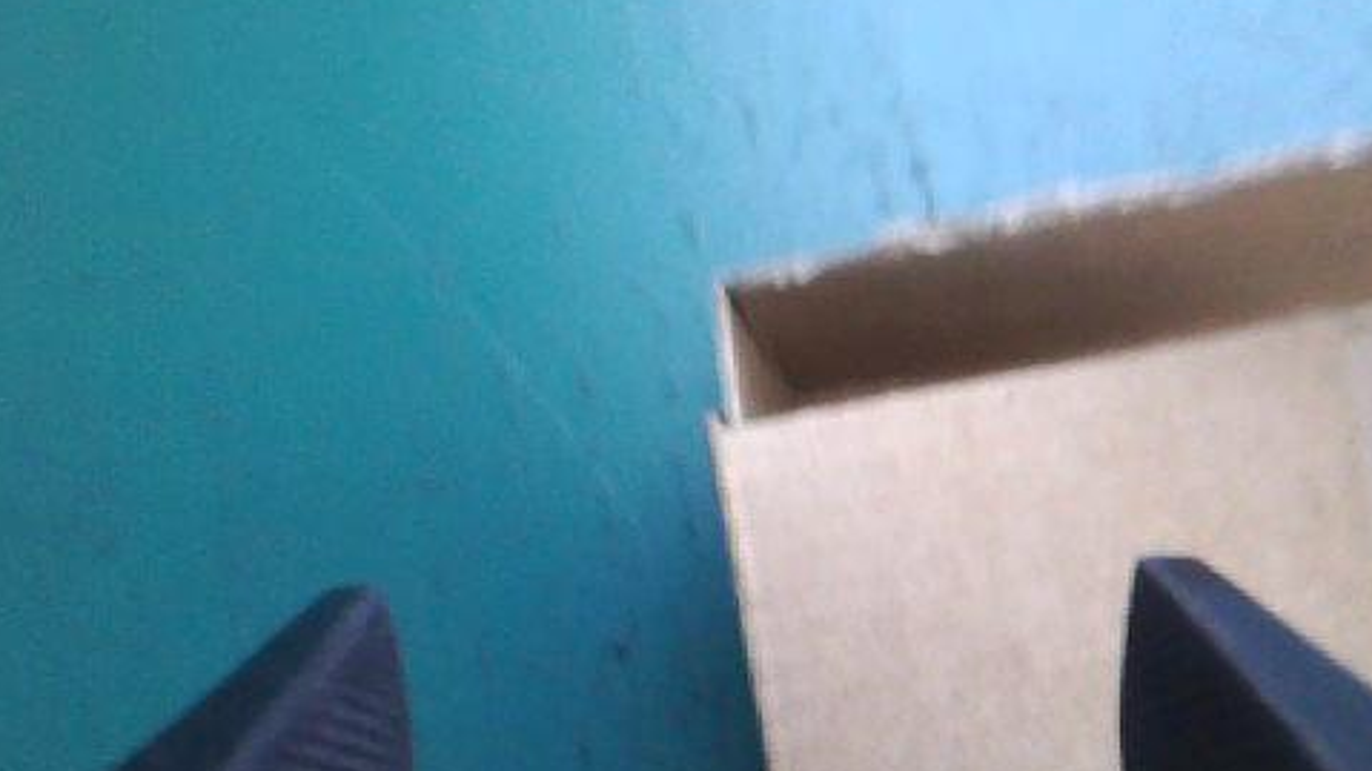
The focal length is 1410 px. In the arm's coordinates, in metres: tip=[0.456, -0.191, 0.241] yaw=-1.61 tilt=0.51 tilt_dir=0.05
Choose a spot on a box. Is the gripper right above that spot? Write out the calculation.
Box: pixel (1370, 319)
Where the gripper would land: (781, 630)
Gap right in the picture ~ 0.111 m
Gap up in the picture ~ 0.047 m
Picture right, in the arm's axes = (cos(yaw), sin(yaw)) = (cos(-1.61), sin(-1.61)) = (-0.039, -0.999)
Picture up, in the arm's axes = (-sin(yaw), cos(yaw)) = (0.999, -0.039)
Move = gap right * picture right + gap up * picture up = 0.111 * (-0.039, -0.999) + 0.047 * (0.999, -0.039) = (0.043, -0.113) m
New position = tip + move = (0.456, -0.191) + (0.043, -0.113) = (0.499, -0.304) m
Distance to move = sqrt(0.043**2 + (-0.113)**2) = 0.121 m
Lined up (within 0.02 m)? 0.121 >= 0.02, so no
